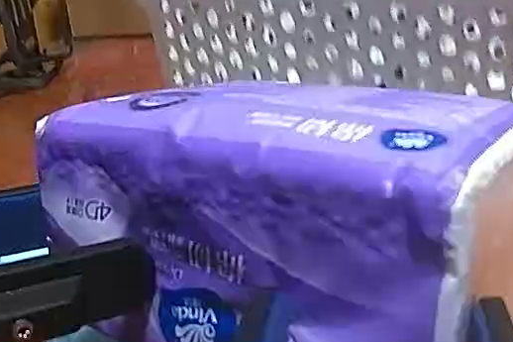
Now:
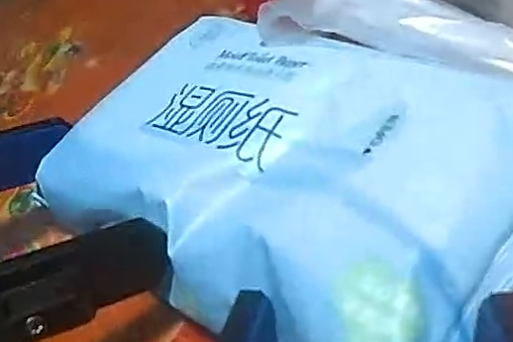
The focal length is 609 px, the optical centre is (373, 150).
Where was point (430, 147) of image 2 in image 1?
hidden
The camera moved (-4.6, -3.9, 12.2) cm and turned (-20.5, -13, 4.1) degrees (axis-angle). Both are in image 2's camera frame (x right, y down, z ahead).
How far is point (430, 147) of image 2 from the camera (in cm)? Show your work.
Same point in image 1: hidden, so can't triangulate
Depth by eye ≈ 13.4 cm
